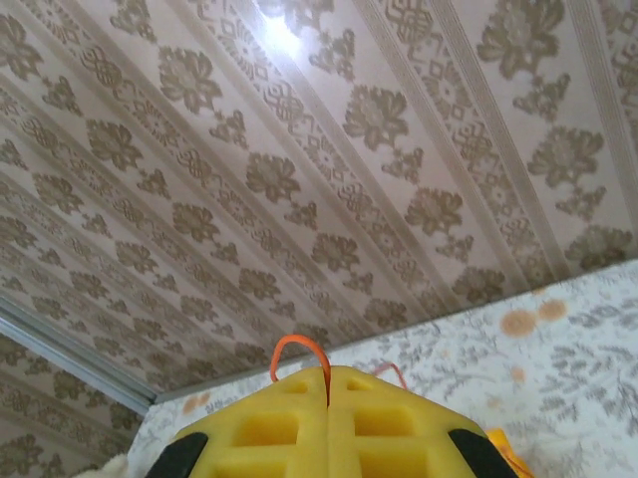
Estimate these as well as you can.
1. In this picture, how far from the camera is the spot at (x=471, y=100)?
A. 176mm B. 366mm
B. 366mm
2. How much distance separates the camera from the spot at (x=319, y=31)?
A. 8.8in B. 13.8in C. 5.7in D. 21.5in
B. 13.8in
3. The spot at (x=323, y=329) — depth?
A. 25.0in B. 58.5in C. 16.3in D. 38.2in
A. 25.0in
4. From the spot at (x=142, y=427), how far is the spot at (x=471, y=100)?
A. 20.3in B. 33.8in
B. 33.8in
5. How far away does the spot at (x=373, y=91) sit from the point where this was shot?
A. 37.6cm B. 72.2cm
A. 37.6cm
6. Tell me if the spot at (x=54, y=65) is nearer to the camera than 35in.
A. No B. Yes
B. Yes
